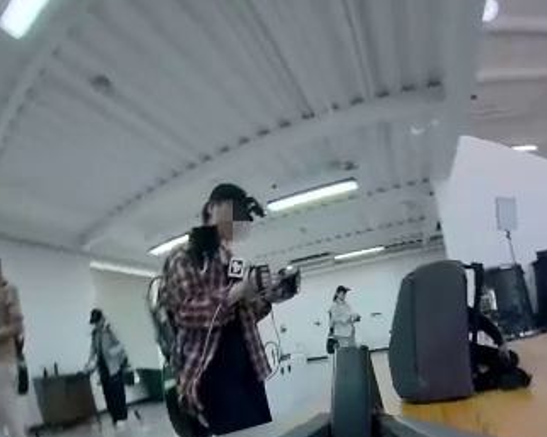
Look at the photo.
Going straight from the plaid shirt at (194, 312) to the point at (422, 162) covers 3.42 m.
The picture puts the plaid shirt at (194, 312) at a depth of 0.92 m.
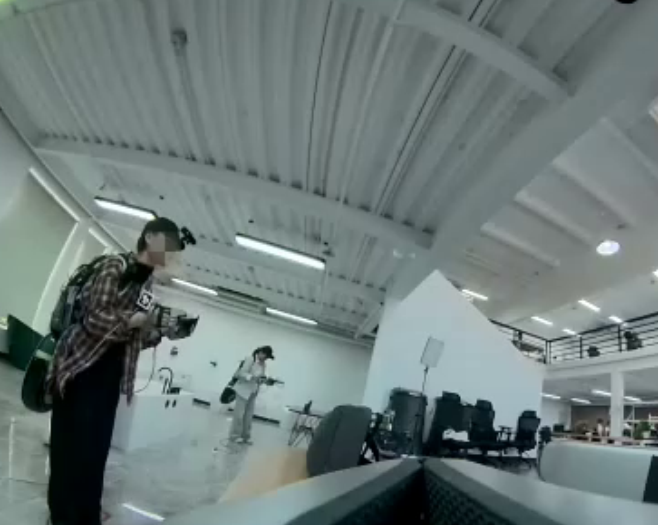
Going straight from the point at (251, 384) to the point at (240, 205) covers 2.67 m.
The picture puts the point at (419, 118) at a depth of 1.93 m.
